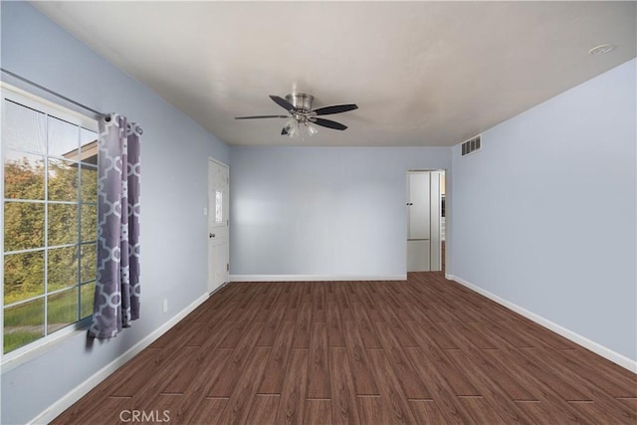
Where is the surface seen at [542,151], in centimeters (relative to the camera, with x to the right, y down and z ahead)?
(262, -71, 310)

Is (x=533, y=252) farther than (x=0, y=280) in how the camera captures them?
Yes

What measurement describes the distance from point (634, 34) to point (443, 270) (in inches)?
193

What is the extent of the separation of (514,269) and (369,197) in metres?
2.57

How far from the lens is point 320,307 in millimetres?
3752

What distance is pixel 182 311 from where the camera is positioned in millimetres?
3379

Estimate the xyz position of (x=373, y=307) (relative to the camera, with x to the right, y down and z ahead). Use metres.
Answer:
(0.78, 1.34, 3.76)

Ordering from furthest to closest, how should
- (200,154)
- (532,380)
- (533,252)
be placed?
(200,154)
(533,252)
(532,380)

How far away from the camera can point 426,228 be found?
587cm

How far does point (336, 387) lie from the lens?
6.66 feet

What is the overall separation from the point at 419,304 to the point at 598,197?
2326 mm

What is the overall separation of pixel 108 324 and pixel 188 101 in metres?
2.35

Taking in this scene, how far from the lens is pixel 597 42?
196 cm

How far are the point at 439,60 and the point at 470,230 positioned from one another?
331cm

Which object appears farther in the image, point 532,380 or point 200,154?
point 200,154

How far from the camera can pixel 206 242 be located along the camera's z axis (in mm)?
4117

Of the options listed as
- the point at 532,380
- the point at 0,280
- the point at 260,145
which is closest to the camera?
the point at 0,280

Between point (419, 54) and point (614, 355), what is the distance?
3.10 metres

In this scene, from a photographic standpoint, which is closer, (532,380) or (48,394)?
(48,394)

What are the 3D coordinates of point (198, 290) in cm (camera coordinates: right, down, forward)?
(-173, 112, 384)

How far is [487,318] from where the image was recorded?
10.9 feet

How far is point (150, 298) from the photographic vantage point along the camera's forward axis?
108 inches

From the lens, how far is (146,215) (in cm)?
268
